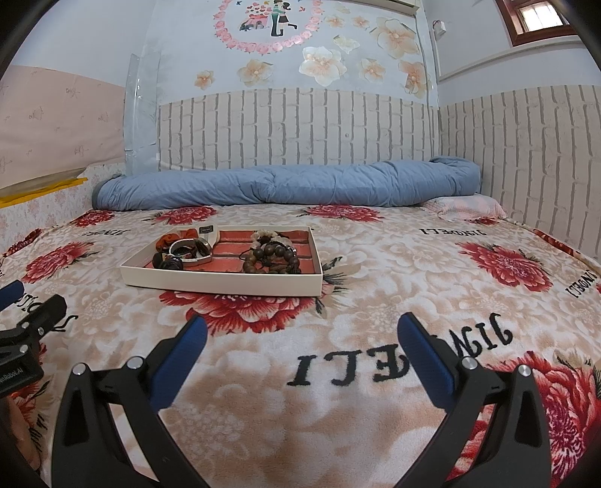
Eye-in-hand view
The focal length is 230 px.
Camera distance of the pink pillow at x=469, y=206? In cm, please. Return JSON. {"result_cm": 78.5}
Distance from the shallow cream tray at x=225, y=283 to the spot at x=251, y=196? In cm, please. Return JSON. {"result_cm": 66.1}
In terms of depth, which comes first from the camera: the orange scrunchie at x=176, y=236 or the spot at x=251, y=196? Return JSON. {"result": "orange scrunchie at x=176, y=236"}
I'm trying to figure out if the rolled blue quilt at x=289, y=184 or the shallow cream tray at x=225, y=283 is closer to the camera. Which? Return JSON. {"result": "shallow cream tray"}
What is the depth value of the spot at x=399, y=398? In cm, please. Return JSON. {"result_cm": 15.4}
